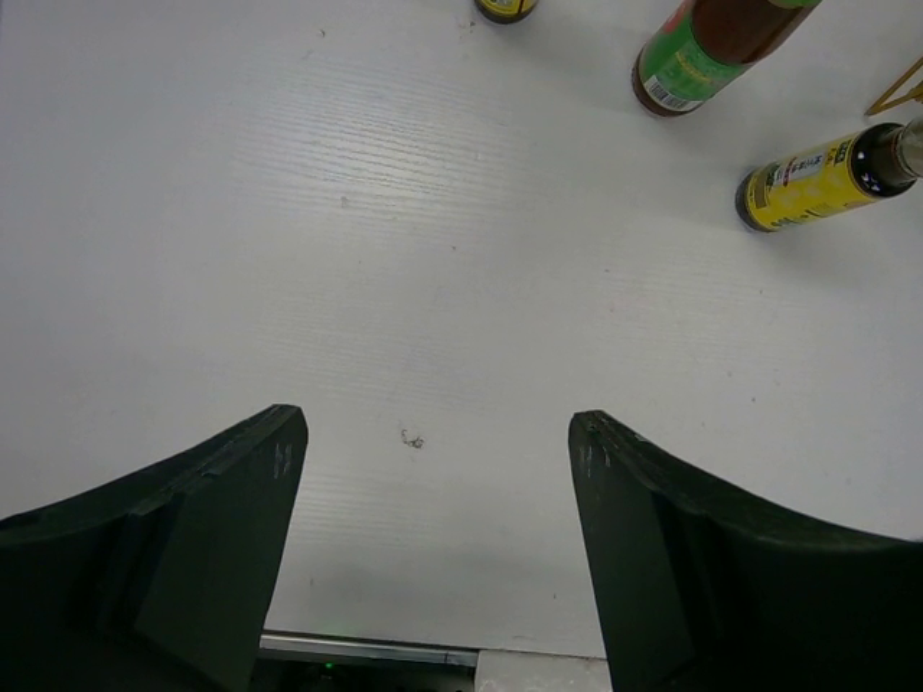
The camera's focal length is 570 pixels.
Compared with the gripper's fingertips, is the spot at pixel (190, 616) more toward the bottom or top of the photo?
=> bottom
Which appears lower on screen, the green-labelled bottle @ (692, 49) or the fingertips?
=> the fingertips
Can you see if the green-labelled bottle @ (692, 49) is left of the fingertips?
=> no
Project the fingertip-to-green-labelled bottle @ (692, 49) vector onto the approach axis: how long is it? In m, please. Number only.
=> 0.229
